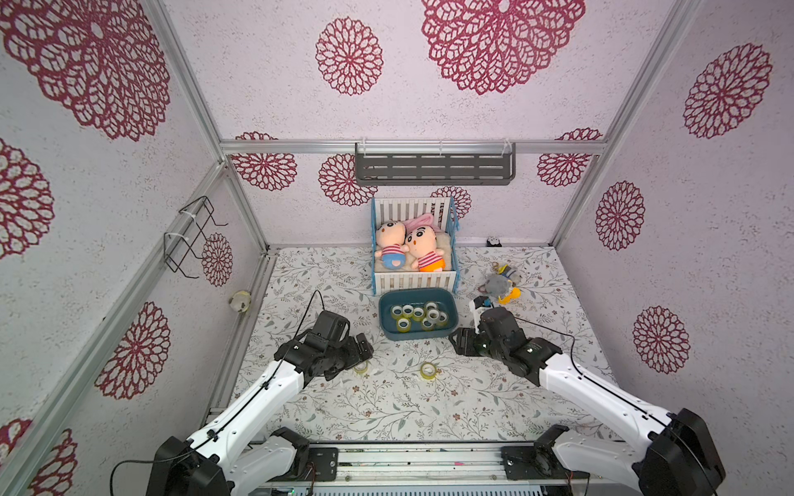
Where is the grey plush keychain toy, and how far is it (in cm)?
(496, 284), 103.6 cm
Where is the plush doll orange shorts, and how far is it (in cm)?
(422, 244), 104.1 cm
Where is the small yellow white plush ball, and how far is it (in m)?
(241, 300), 1.047 m
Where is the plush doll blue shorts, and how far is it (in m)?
(391, 238), 1.082 m
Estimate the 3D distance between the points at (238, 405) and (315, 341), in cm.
18.6
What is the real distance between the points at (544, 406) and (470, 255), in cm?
58.5
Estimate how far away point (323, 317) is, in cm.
64.2
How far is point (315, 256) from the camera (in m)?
1.215
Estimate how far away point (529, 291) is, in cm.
110.1
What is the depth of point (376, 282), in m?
1.047
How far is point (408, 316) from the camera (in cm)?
100.6
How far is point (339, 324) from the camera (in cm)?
65.6
